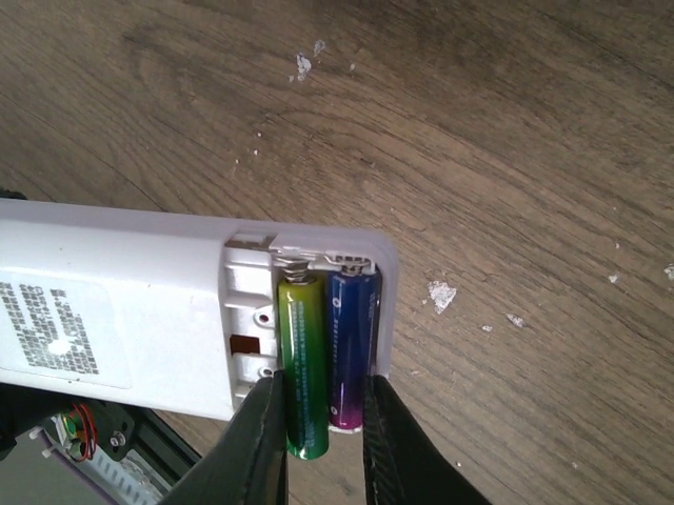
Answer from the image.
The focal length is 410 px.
camera to the remote control near 126,305 distance pls Answer: Estimated at 91 millimeters.
Tell me the distance from the camera to the purple battery near 350,347. Answer: 89 millimeters from the camera.
Distance from camera: which is greater, point 365,75 or the green battery near 302,358? Answer: Point 365,75 is further.
I'm trying to tell which is farther from the camera, point 243,153 or the tabletop near 506,158. Answer: My answer is point 243,153.
Between point 652,307 and the purple battery near 350,347, how far is it? Answer: Close to 193 millimeters.
